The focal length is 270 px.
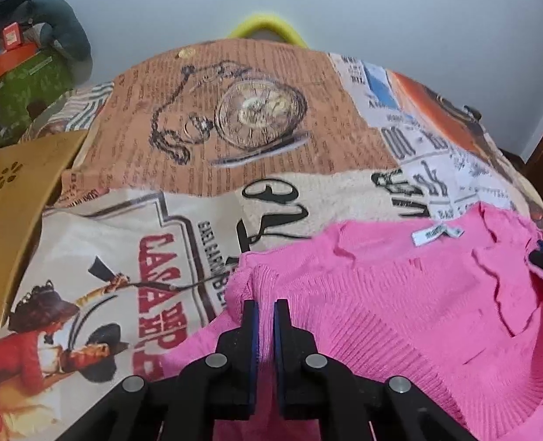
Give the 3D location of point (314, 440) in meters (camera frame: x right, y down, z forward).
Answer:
(0.018, 0.086, 0.079)

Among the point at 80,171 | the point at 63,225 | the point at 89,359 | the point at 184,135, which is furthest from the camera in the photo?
the point at 184,135

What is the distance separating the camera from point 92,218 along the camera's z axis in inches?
9.38

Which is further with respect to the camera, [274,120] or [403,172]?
[274,120]

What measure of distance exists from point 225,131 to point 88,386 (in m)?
0.327

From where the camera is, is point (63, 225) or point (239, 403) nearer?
point (239, 403)

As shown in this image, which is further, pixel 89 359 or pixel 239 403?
pixel 89 359

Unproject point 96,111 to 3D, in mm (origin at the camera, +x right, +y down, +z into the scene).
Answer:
(-417, -273, 512)

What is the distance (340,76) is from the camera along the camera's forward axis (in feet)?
1.400

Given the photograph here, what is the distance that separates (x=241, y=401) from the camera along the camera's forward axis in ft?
0.202

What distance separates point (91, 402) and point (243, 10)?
4.174ft

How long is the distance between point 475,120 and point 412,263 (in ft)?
1.758

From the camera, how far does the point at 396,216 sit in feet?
0.702

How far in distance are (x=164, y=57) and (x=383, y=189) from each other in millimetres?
427

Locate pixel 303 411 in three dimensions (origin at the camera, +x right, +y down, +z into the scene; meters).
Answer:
(0.009, 0.053, 0.061)

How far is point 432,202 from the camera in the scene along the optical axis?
0.757 feet

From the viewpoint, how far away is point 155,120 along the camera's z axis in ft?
1.096

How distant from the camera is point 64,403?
0.095m

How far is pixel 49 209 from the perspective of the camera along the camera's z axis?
0.699ft

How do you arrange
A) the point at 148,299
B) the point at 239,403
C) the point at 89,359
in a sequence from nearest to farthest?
the point at 239,403
the point at 89,359
the point at 148,299

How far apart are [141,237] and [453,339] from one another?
0.885ft

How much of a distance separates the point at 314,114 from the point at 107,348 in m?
0.341

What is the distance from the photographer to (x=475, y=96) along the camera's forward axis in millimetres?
1154
